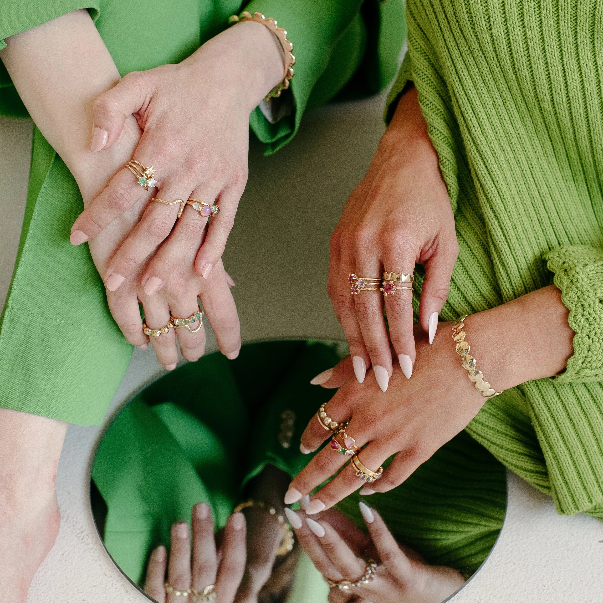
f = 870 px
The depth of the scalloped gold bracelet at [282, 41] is 59.8 centimetres.
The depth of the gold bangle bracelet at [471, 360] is 48.1 centimetres.
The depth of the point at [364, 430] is 49.6 centimetres.
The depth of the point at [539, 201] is 51.8 centimetres.
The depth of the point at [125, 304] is 51.3 centimetres.
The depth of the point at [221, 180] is 51.7 centimetres.
